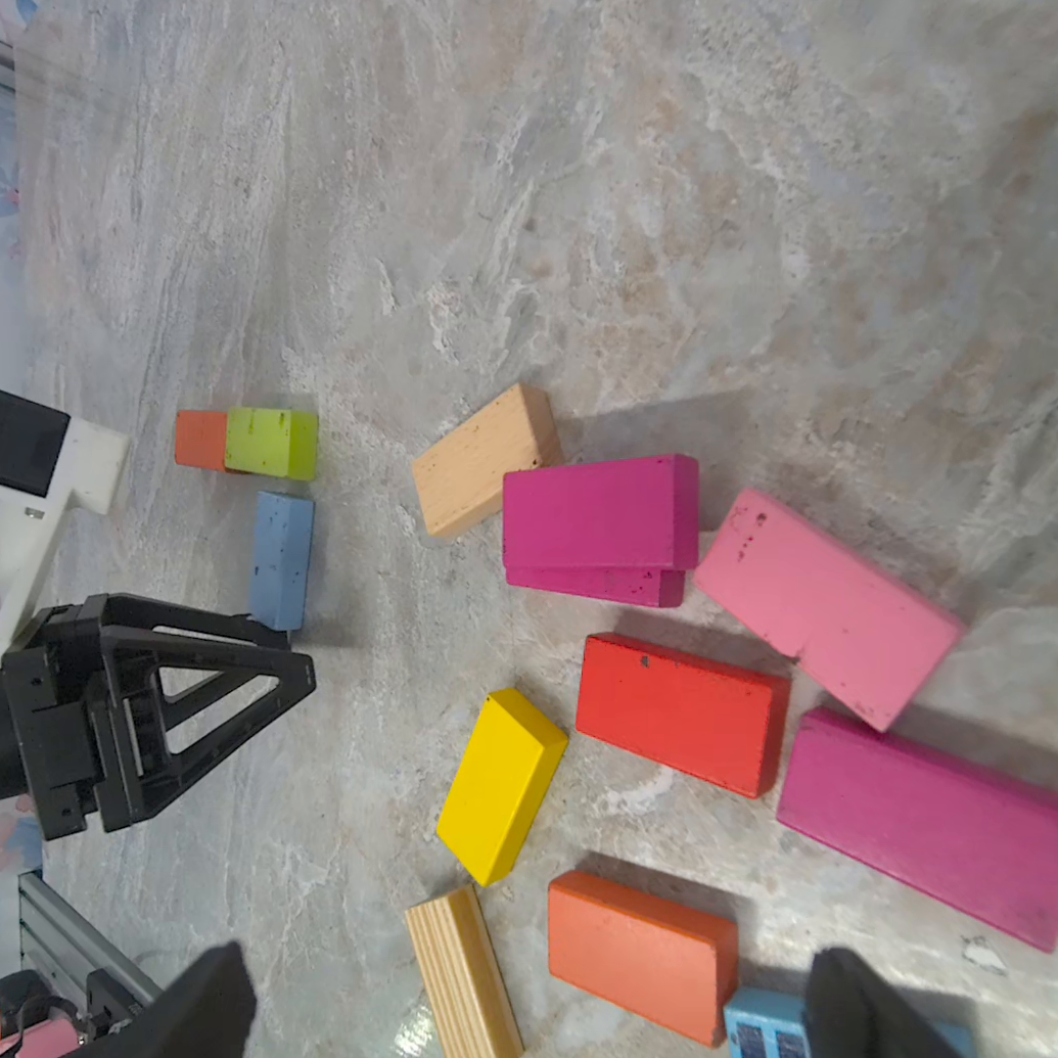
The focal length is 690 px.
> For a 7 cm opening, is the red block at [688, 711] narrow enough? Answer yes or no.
yes
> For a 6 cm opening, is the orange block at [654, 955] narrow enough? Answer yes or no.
yes
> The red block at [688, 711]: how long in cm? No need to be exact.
about 6 cm
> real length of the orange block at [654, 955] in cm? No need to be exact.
about 6 cm
